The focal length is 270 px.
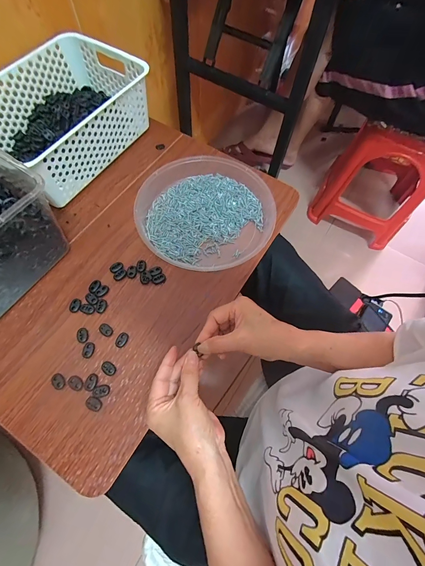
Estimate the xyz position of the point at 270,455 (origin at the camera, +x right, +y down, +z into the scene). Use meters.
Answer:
(0.066, 0.198, 0.313)

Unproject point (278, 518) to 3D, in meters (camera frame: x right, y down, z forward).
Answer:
(0.060, 0.214, 0.248)

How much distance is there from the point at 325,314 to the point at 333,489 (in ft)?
1.02

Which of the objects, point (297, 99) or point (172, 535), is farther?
point (297, 99)

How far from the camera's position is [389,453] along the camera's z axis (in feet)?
0.67

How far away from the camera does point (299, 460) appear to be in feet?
0.91

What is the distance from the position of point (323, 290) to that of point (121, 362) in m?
0.37

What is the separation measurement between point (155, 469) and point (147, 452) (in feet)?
0.08

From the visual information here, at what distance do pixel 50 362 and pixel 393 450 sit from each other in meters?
0.41

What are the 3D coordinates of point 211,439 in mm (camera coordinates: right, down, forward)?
(-1, 169, 294)

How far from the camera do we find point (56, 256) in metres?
0.43

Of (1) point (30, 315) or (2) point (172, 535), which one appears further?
(1) point (30, 315)

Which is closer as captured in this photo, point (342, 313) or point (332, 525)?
point (332, 525)

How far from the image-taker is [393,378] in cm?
25.6

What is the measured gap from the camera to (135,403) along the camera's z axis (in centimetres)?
37.5

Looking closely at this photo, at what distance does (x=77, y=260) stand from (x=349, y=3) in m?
0.82

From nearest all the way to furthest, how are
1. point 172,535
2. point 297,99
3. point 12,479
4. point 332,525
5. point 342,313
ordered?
point 332,525 → point 172,535 → point 342,313 → point 12,479 → point 297,99

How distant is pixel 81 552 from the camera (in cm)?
71.8

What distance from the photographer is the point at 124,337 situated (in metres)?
0.40

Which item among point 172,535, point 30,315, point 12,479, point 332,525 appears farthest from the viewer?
point 12,479

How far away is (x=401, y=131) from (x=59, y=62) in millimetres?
856

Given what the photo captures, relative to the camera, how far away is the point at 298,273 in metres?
0.51

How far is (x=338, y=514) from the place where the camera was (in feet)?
0.67
